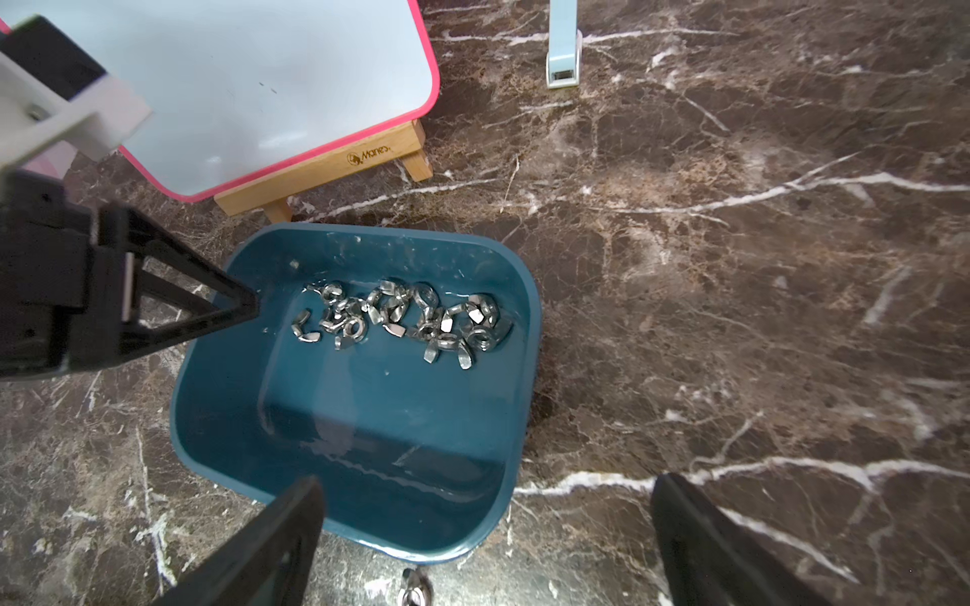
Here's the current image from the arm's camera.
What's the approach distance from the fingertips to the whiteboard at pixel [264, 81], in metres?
0.235 metres
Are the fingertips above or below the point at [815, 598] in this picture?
above
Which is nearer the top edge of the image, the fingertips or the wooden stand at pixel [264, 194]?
the wooden stand at pixel [264, 194]
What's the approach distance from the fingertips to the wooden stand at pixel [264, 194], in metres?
0.241 metres
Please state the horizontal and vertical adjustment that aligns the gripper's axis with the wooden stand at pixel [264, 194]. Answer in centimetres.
left 19.2 centimetres; up 3.6 centimetres
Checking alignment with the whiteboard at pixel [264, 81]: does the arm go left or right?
left
